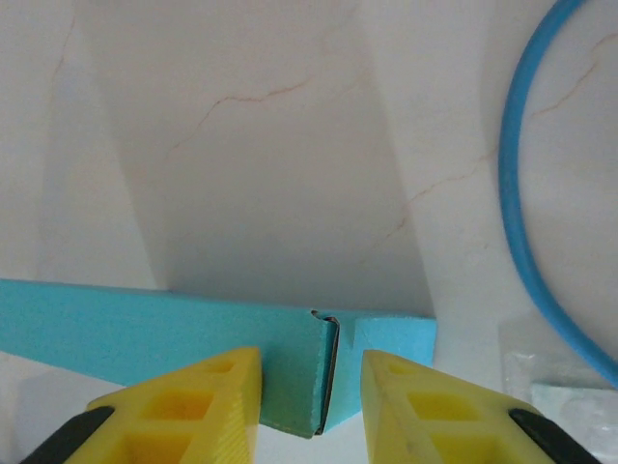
How much distance separates the camera from pixel (573, 152)? Answer in inches.
Pixel (573, 152) sits about 6.7 inches away.

how much behind the point at pixel (145, 324) is pixel (350, 299)
Answer in inches.
The gap is 3.6 inches.

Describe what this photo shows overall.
Two yellow gripper fingers with black parts are positioned at a flat turquoise object with a dark-edged seam or fold. It lies on a pale, marble-look surface. A blue cable or tube curves down the right side, and a clear item sits in the lower right corner.

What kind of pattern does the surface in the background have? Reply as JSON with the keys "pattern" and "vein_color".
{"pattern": "marble-like veins", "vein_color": "reddish brown"}

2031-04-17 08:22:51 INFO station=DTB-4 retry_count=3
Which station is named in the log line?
The station named in the log line is DTB-4.

Distance of pixel (294, 386) from the lens? Answer in inches.
Maybe 3.6 inches.

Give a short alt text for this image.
Yellow gripper at a turquoise object

